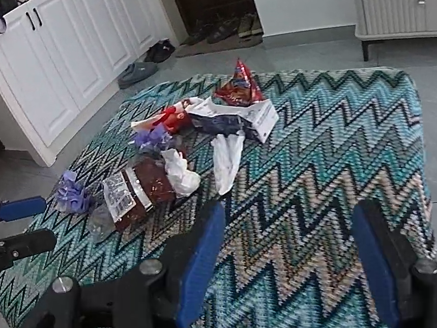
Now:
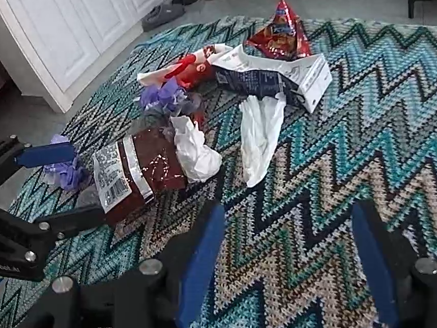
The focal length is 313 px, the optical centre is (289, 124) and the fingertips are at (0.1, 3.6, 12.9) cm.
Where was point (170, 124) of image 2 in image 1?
[160, 157]
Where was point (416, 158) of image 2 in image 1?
[338, 165]
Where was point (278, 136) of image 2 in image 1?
[239, 160]
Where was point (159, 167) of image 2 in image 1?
[156, 186]
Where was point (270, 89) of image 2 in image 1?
[233, 128]
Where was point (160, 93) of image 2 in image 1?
[151, 136]
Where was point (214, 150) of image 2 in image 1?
[195, 172]
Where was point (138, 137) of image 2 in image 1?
[137, 168]
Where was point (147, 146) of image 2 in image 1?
[145, 173]
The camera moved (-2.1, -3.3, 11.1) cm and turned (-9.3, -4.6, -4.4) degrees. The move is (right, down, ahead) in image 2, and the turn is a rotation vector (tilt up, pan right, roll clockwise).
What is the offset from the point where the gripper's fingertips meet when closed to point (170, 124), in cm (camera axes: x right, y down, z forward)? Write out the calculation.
In image 1: (160, 157)
Lens distortion: too large to triangulate
Depth by eye ≈ 32.2 cm
Right of the camera ≈ -12.9 cm
Down from the camera ≈ -0.1 cm
From the fingertips = (right, down, depth) - fingertips = (-12.9, -0.1, 32.2) - (0.1, 3.6, 12.9) = (-13.0, -3.7, 19.3) cm
If I closed now, would that point be between the fingertips? no
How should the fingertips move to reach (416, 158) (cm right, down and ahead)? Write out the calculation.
In image 1: (338, 165)
Lens distortion: too large to triangulate
Depth by eye ≈ 24.2 cm
Right of the camera ≈ 10.5 cm
Down from the camera ≈ 2.8 cm
From the fingertips = (right, down, depth) - fingertips = (10.5, 2.8, 24.2) - (0.1, 3.6, 12.9) = (10.4, -0.8, 11.3) cm
If I closed now, would that point be between the fingertips? no
